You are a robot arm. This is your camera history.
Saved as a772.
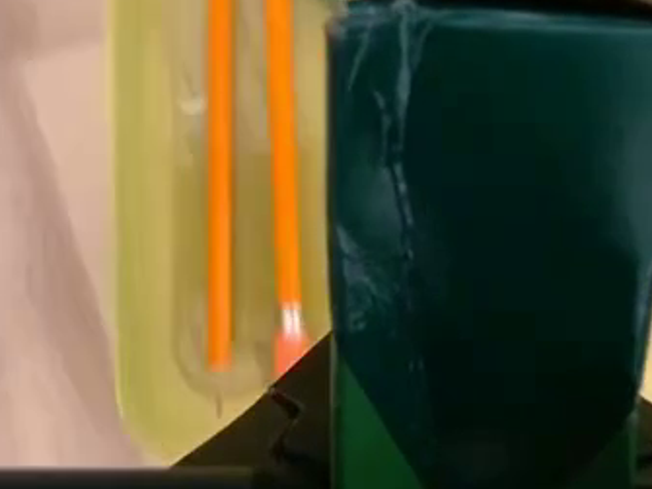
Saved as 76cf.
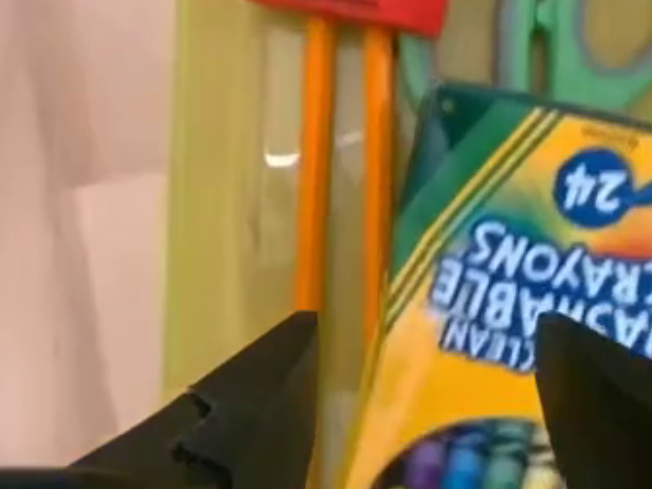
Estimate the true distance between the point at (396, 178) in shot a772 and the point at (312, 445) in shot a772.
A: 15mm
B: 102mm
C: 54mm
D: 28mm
D: 28mm
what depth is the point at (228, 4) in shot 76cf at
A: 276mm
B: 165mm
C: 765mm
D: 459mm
B: 165mm
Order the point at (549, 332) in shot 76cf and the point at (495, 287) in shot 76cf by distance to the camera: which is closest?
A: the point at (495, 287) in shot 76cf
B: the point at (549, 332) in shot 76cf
B: the point at (549, 332) in shot 76cf
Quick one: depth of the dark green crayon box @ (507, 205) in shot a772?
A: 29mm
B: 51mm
B: 51mm
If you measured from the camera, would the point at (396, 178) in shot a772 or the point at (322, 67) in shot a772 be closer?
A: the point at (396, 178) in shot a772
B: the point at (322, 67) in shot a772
A: the point at (396, 178) in shot a772
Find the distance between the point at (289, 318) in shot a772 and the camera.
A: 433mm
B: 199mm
B: 199mm
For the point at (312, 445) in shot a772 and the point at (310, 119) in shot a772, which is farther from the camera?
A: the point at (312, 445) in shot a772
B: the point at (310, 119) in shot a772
B: the point at (310, 119) in shot a772
